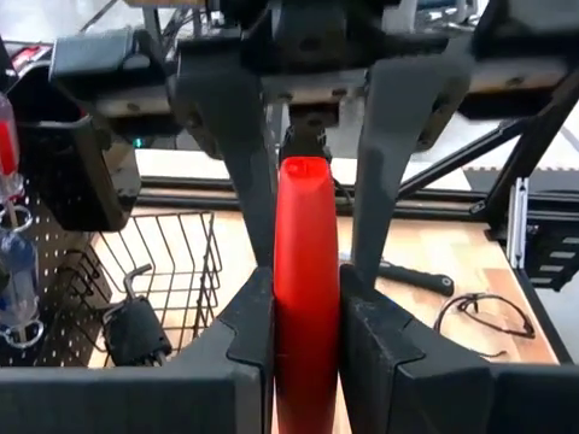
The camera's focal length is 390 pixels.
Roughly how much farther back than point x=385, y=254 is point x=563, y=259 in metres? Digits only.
0.127

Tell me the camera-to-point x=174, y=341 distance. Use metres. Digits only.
0.538

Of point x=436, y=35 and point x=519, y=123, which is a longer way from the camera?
point x=519, y=123

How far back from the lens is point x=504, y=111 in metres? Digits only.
0.165

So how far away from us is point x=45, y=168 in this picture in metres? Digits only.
0.304

